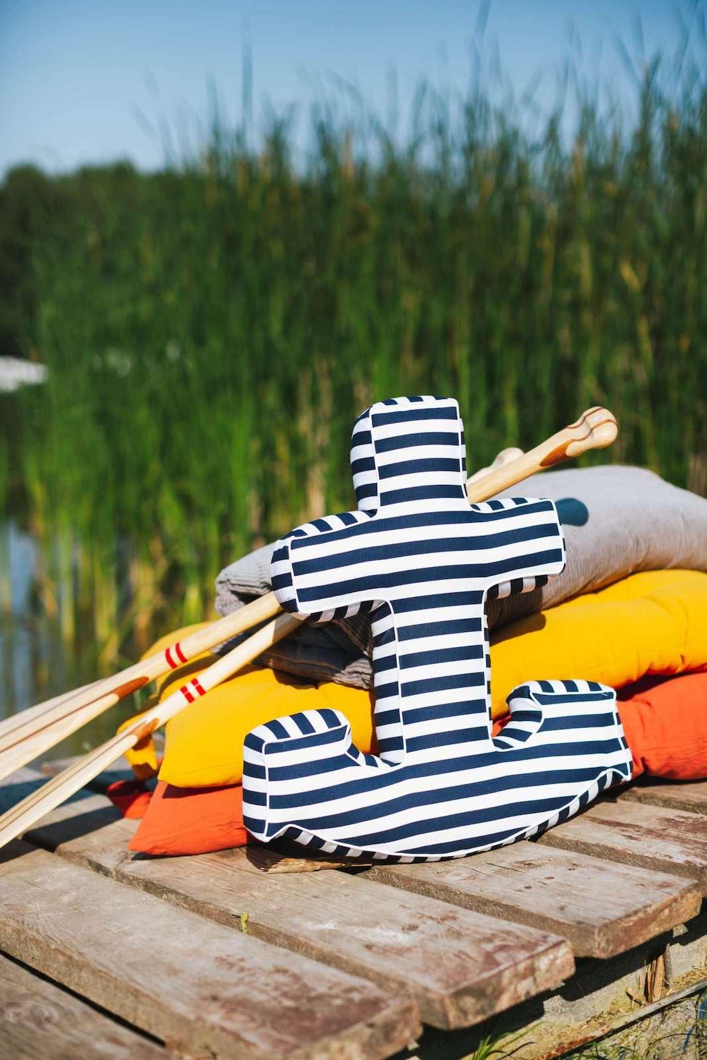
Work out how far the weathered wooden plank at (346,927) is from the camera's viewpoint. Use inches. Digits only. 57.7
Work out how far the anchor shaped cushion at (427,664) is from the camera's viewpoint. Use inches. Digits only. 63.1
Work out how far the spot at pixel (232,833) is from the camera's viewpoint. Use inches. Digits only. 66.0
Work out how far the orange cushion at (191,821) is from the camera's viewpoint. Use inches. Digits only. 65.7
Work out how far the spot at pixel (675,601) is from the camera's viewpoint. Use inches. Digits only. 71.2
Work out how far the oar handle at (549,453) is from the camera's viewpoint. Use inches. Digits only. 68.9
